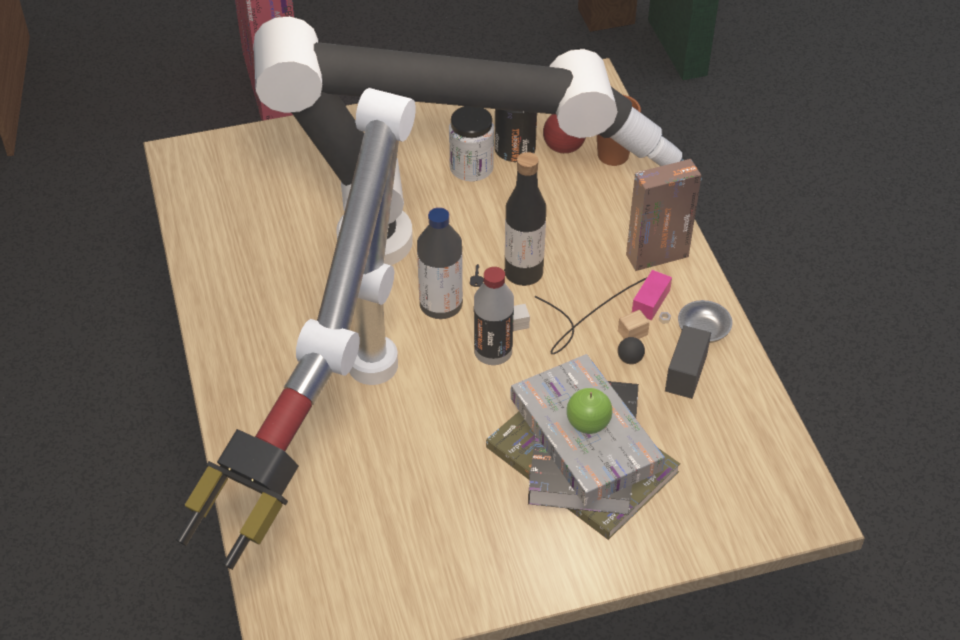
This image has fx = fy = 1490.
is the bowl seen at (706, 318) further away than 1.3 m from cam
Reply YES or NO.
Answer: YES.
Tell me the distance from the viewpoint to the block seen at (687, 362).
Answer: Approximately 2.09 m.
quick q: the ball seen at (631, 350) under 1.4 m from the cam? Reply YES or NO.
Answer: NO.
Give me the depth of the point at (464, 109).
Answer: Approximately 2.36 m.
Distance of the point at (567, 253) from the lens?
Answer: Approximately 2.31 m.
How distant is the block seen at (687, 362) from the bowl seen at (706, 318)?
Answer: Approximately 0.14 m.
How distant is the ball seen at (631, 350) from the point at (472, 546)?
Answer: Approximately 0.38 m.
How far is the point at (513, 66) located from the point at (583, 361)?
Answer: Approximately 0.44 m.
